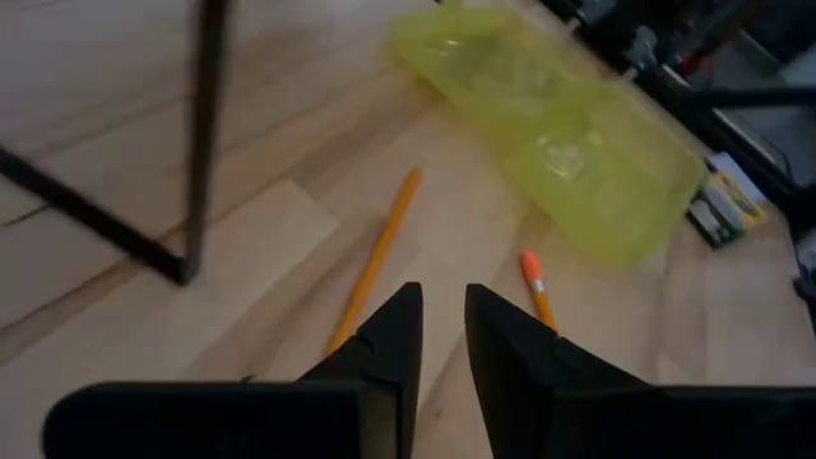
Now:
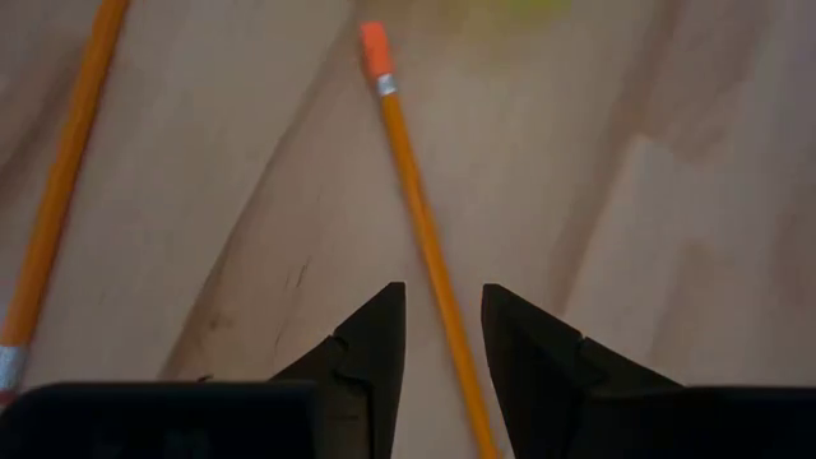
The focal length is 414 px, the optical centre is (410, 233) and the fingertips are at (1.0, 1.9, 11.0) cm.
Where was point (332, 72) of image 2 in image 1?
[505, 271]
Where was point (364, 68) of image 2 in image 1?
[523, 273]
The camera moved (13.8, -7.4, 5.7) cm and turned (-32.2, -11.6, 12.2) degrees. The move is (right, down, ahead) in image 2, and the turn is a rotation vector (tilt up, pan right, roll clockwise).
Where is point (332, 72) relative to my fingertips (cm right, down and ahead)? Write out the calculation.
Same point in image 1: (505, 271)
Lens distortion: small
Without the rotation = (505, 271) rotated by (32.2, 11.6, -12.2) degrees = (600, -22)
Shift in x = 600 - 332 = 268 px
Pixels from centre = 600 - 410 = 190 px
Depth = (focal length · move right - pixels from centre · move ahead) / shift = (414 · 13.8 - 190 · 5.7) / 268 = (5713.2 - 1083) / 268 = 4630.2 / 268 = 17.3 cm
Right of the camera = (x - centre x) · depth / focal length = (332 - 410) · 17.3 / 414 = -3.3 cm
Down from the camera = (y - centre y) · depth / focal length = (72 - 233) · 17.3 / 414 = -6.7 cm
Offset = (right, down, depth) - fingertips = (-3.3, -6.7, 17.3) - (1.0, 1.9, 11.0) = (-4.3, -8.6, 6.3) cm
Between the fingers? no
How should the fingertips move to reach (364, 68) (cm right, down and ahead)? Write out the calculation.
Same point in image 1: (523, 273)
Lens distortion: small
Without the rotation = (523, 273) rotated by (32.2, 11.6, -12.2) degrees = (624, -26)
Shift in x = 624 - 364 = 260 px
Pixels from centre = 624 - 410 = 214 px
Depth = (focal length · move right - pixels from centre · move ahead) / shift = (414 · 13.8 - 214 · 5.7) / 260 = (5713.2 - 1219.8) / 260 = 4493.4 / 260 = 17.3 cm
Right of the camera = (x - centre x) · depth / focal length = (364 - 410) · 17.3 / 414 = -1.9 cm
Down from the camera = (y - centre y) · depth / focal length = (68 - 233) · 17.3 / 414 = -6.9 cm
Offset = (right, down, depth) - fingertips = (-1.9, -6.9, 17.3) - (1.0, 1.9, 11.0) = (-2.9, -8.8, 6.3) cm
Between the fingers? no
